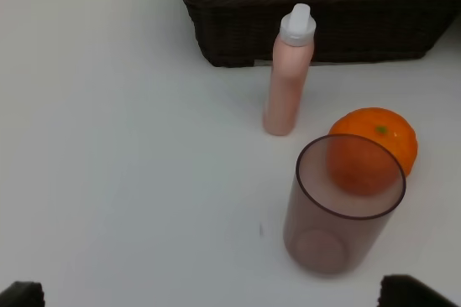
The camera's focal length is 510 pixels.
Guess how far the white table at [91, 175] is from the lens.
Answer: 45.9cm
From this photo, how wide is the pink bottle?
Answer: 3.0cm
Work out how far the pink bottle is from the camera's viewpoint.
Answer: 42.9cm
